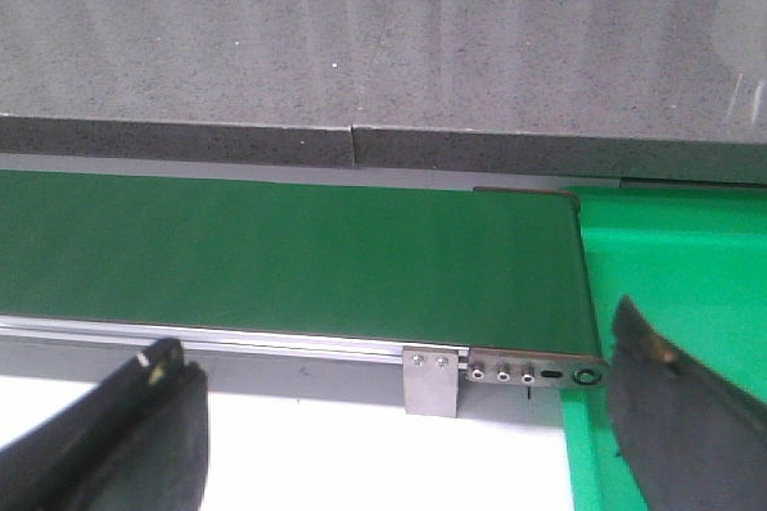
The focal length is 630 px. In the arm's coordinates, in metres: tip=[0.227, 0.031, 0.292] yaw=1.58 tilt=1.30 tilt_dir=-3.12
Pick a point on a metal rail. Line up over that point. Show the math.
Metal rail: at (239, 335)
Going straight down, the gripper lands: below the image
Error right in the image ≈ -0.107 m
Error up in the image ≈ 0.194 m
Image right, in the arm's axes = (cos(yaw), sin(yaw)) = (cos(1.58), sin(1.58)) = (-0.009, 1.000)
Image up, in the arm's axes = (-sin(yaw), cos(yaw)) = (-1.000, -0.009)
Move = error right × image right + error up × image up = -0.107 × (-0.009, 1.000) + 0.194 × (-1.000, -0.009) = (-0.193, -0.109) m
Goal = tip + move = (0.227, 0.031) + (-0.193, -0.109) = (0.034, -0.078) m
Length of the move = √((-0.193)² + (-0.109)²) = 0.222 m
Lined up already (within 0.02 m)? 0.222 ≥ 0.02, so no
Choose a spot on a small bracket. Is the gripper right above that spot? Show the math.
Small bracket: at (431, 381)
Going straight down, the gripper lands: below the image
Error right in the image ≈ 0.009 m
Error up in the image ≈ 0.179 m
Image right, in the arm's axes = (cos(yaw), sin(yaw)) = (cos(1.58), sin(1.58)) = (-0.009, 1.000)
Image up, in the arm's axes = (-sin(yaw), cos(yaw)) = (-1.000, -0.009)
Move = error right × image right + error up × image up = 0.009 × (-0.009, 1.000) + 0.179 × (-1.000, -0.009) = (-0.179, 0.007) m
Goal = tip + move = (0.227, 0.031) + (-0.179, 0.007) = (0.048, 0.038) m
Length of the move = √((-0.179)² + 0.007²) = 0.179 m
Lined up (within 0.02 m)? 0.179 ≥ 0.02, so no
